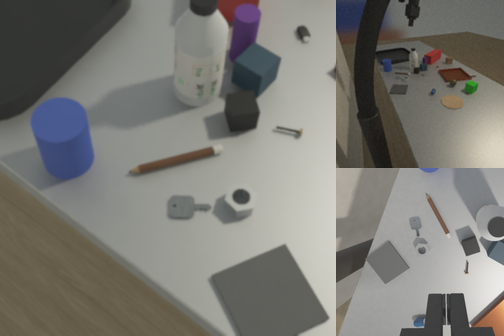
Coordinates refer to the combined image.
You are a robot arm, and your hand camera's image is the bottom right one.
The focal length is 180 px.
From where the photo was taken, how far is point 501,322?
1.416ft

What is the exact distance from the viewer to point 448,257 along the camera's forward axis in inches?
16.87

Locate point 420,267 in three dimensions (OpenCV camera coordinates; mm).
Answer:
(1, 40, 458)

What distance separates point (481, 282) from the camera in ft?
1.381

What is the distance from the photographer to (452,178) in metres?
0.377

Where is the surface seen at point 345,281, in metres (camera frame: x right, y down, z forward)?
(-0.457, 0.182, 1.158)

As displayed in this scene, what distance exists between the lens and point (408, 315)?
0.510 meters

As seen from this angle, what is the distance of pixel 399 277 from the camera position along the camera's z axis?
0.484m

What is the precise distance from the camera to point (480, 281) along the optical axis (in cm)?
42.2

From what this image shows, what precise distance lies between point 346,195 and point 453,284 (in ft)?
1.930

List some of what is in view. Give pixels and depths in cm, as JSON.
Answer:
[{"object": "bolt", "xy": [467, 271], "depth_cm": 41.8}, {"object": "block", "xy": [470, 245], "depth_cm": 37.2}, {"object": "key", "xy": [415, 224], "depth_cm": 42.6}, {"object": "pen", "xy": [438, 216], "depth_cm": 39.8}, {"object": "bottle", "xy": [495, 223], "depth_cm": 24.1}]

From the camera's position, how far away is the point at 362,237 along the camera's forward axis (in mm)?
1067

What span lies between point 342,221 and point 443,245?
57.5 centimetres
